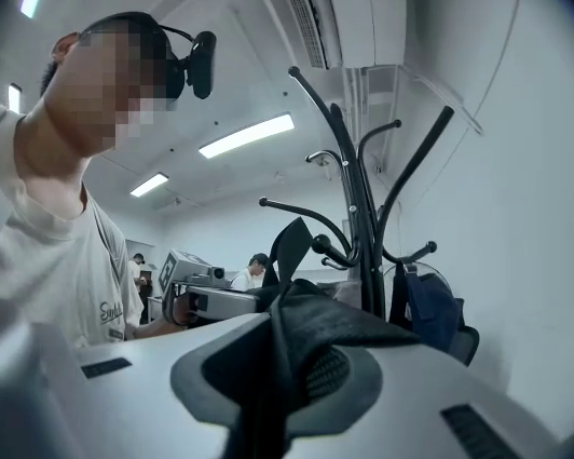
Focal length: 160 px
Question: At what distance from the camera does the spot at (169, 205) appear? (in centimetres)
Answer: 365.2

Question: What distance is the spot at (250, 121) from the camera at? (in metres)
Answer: 1.952

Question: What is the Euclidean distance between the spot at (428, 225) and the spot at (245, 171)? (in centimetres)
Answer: 279.1

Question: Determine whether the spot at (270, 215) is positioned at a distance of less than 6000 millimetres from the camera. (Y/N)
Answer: Y.

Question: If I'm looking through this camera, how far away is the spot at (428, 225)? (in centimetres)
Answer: 138.6

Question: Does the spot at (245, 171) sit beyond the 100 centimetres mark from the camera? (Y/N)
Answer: Y.

